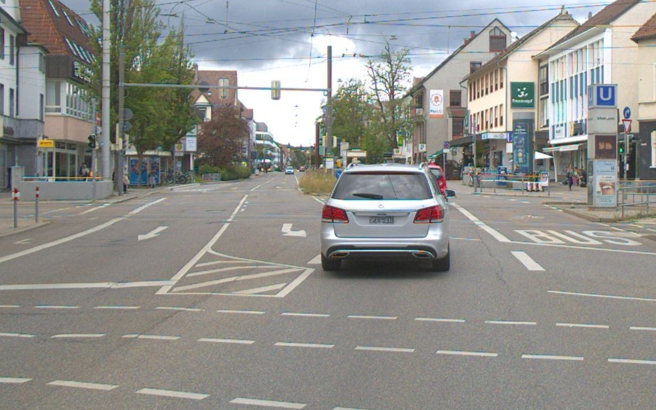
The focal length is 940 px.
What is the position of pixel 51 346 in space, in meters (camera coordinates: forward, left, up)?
(8.28, 2.31, -1.13)

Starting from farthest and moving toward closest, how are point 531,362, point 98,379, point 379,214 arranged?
point 379,214 → point 531,362 → point 98,379

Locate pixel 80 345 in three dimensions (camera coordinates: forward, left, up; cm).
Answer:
(812, 203, -110)

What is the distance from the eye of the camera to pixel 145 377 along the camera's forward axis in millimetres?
6919

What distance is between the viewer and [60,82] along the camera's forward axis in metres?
67.1

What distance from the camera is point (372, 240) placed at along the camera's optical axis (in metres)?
12.2

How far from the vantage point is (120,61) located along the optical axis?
58.7 metres

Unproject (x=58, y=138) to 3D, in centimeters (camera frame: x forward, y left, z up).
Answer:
(6703, 1848, 444)

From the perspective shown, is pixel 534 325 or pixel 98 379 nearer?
pixel 98 379

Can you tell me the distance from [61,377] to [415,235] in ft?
19.8

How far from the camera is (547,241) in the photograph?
60.5ft

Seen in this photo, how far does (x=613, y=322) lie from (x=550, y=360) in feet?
6.29

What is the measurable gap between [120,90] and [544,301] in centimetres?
5110

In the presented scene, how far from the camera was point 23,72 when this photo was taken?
2313 inches

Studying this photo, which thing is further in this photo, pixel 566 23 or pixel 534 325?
pixel 566 23

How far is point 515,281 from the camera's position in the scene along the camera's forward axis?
12.0 meters

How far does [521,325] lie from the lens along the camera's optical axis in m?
8.92

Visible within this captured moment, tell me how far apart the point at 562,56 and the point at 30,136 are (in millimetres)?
37450

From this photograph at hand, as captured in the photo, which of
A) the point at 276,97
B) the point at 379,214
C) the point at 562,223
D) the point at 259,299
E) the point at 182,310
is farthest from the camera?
the point at 276,97

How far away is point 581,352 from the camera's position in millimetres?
7599

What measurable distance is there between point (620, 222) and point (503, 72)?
54171 millimetres

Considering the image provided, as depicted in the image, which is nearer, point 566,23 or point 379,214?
point 379,214

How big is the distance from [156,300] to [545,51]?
64.6 metres
